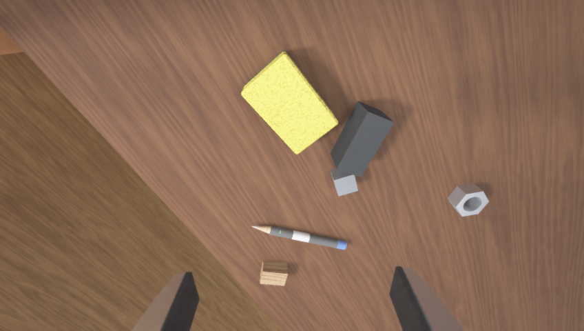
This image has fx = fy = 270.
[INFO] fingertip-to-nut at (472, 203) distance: 14.4 inches
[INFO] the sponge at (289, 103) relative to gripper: left by 0.0 inches, then up by 0.7 inches, then forward by 7.5 inches
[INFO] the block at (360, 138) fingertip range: 8.0 inches
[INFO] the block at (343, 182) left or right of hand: right
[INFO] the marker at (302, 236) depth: 15.2 inches
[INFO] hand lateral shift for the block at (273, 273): left by 1.0 inches
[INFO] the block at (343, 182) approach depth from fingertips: 8.0 inches
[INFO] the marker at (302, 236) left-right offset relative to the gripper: right by 0.7 inches
